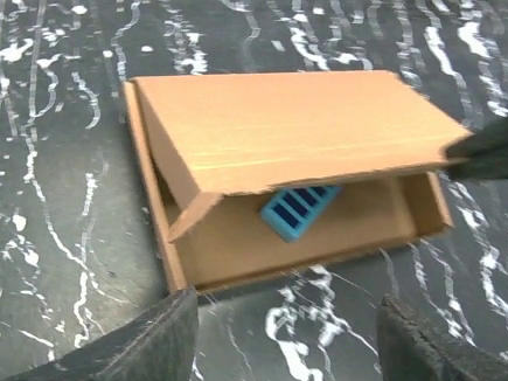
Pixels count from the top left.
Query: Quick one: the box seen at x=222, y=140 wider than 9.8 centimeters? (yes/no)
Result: yes
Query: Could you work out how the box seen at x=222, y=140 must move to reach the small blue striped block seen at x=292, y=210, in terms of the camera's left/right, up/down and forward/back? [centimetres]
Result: right 3.7 centimeters, down 3.1 centimeters, forward 7.2 centimeters
